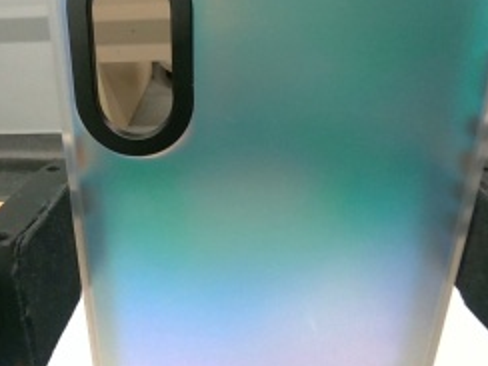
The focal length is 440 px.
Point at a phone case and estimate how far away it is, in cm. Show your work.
Location: (279, 161)
Opposite edges: (67, 153), (479, 153)
Apparent size = 479 - 67 = 412 px
Real size ≈ 7.1 cm
Depth = focal length · real size / apparent size = 440 · 7.1 / 412 = 7.6 cm
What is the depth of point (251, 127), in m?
0.073
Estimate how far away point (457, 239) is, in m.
0.081
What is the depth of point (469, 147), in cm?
7.4
